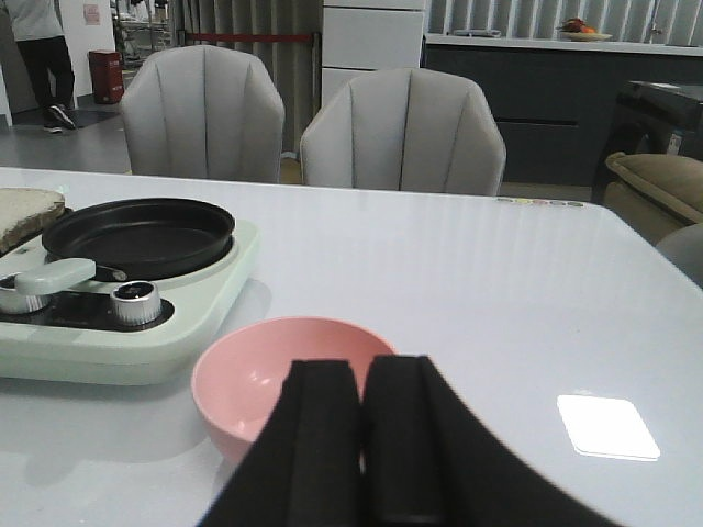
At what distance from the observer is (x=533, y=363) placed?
46.4 centimetres

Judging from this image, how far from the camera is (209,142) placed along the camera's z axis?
70.08 inches

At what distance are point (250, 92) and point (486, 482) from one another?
1.748 meters

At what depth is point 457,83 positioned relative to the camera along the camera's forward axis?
1305 millimetres

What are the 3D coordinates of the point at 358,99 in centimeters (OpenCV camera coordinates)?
(2.4, -37.0, 132.4)

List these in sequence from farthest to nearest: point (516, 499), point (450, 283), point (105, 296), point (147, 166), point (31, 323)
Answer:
point (147, 166) > point (450, 283) > point (105, 296) > point (31, 323) > point (516, 499)

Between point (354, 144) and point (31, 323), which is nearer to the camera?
point (31, 323)

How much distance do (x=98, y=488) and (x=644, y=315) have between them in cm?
50.6

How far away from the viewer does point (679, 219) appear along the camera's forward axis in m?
1.289

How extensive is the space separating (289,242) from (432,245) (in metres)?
0.184

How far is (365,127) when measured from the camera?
4.366 ft

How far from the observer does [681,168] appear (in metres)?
1.401

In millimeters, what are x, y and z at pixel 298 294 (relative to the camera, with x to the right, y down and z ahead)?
(-52, 45, 557)

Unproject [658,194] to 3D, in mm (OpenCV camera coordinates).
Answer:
(787, -142, 1385)

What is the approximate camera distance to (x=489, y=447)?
8.0cm

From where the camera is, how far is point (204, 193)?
0.855m

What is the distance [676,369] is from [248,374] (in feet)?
1.183

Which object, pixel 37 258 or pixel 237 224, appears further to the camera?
pixel 237 224

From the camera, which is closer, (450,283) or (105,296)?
(105,296)

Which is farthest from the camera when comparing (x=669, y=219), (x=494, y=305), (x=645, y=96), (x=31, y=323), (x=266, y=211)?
(x=645, y=96)

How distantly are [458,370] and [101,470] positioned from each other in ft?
0.890

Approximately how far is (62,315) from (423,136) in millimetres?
1060

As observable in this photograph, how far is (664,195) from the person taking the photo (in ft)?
4.464
